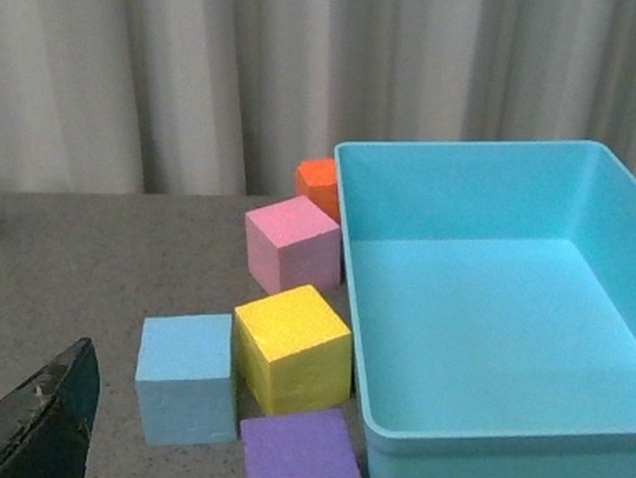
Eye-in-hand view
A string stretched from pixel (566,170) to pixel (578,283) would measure 104 millimetres.
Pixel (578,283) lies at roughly 586 millimetres from the camera.
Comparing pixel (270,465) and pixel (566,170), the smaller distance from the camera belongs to pixel (270,465).
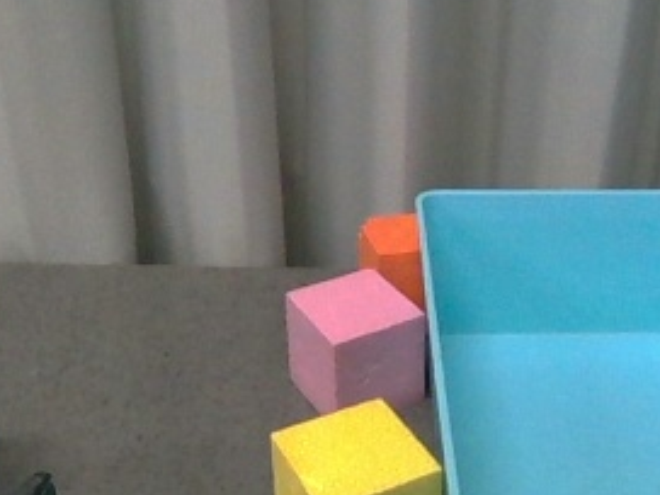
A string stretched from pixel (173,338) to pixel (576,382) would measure 259 millimetres.
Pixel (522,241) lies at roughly 600 millimetres from the camera.
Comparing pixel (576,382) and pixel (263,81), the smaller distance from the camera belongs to pixel (576,382).
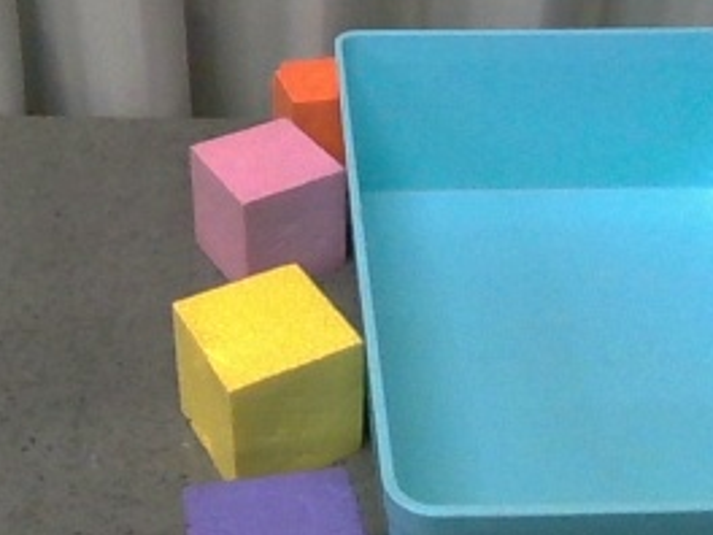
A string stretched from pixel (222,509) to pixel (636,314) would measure 265 millimetres.
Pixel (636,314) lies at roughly 555 millimetres from the camera.
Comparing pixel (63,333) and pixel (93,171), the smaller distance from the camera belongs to pixel (63,333).
